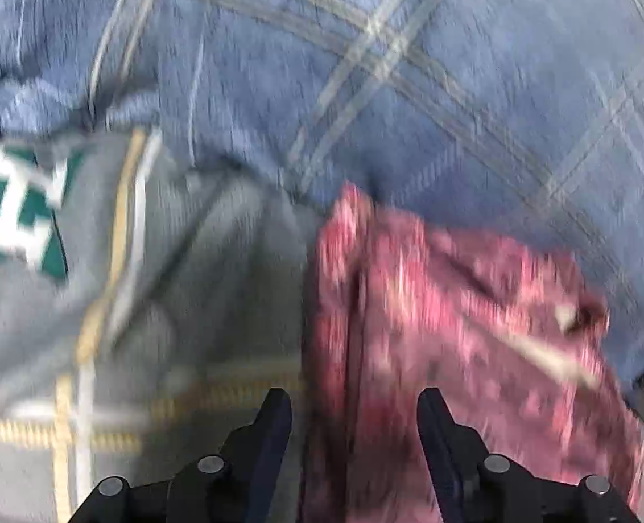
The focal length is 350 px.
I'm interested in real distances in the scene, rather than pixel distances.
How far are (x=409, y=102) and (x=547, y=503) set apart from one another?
0.691ft

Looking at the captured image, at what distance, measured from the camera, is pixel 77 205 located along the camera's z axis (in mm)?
154

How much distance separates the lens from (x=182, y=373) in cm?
14.2

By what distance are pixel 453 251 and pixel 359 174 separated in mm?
85

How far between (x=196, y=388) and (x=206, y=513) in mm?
91

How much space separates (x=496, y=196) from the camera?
244 mm

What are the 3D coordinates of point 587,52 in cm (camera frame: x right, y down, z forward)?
(17.3, -15.5, 15.6)

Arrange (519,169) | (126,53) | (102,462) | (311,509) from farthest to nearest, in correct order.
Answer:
1. (519,169)
2. (126,53)
3. (311,509)
4. (102,462)

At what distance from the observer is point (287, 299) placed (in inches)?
7.25

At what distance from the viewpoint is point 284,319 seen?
17.7cm

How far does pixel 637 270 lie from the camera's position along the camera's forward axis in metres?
0.28

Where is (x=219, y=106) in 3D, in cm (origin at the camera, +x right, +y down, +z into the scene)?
(-6.5, -9.8, 19.8)

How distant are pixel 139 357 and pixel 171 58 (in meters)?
0.17

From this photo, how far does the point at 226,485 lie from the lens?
68mm

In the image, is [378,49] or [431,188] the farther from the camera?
[431,188]

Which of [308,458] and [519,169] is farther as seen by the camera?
[519,169]

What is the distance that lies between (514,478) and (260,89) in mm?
218

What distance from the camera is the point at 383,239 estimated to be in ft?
0.66

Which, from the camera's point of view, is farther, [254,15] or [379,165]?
[379,165]

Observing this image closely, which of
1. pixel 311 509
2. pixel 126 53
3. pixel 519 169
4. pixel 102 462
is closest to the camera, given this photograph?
pixel 102 462

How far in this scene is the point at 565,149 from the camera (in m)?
0.21

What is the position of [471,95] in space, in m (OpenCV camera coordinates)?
(0.090, -0.109, 0.189)

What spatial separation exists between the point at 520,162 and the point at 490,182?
2.9 centimetres
